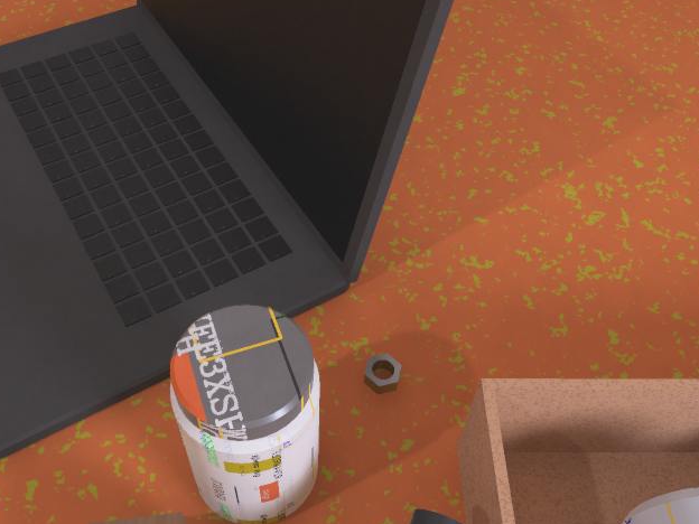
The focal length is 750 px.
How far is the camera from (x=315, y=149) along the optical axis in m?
0.45

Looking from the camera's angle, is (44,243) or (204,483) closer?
(204,483)

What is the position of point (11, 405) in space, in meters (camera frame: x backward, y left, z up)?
(-0.403, 0.182, -0.078)

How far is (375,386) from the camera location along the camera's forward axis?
42.5cm

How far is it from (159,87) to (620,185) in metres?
0.35

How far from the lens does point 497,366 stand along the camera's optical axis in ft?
1.46

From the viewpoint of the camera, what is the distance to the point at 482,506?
349 mm

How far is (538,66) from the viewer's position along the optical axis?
0.62 metres

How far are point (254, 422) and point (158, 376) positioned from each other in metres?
0.14

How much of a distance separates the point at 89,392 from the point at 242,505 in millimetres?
116

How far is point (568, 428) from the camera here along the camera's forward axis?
386 millimetres

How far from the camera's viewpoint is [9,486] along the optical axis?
1.273ft

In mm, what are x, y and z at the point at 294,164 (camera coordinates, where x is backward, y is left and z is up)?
(-478, 35, 62)

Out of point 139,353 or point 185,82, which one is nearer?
point 139,353

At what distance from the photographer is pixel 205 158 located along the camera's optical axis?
0.52 m

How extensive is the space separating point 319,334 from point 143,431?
0.12 meters

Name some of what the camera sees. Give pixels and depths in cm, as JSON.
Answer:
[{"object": "laptop", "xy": [143, 184], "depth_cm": 50.4}, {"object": "nut", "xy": [384, 364], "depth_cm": 43.6}, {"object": "jar", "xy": [248, 411], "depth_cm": 29.6}]

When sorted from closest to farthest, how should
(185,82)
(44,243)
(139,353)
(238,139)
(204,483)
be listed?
(204,483) < (139,353) < (44,243) < (238,139) < (185,82)
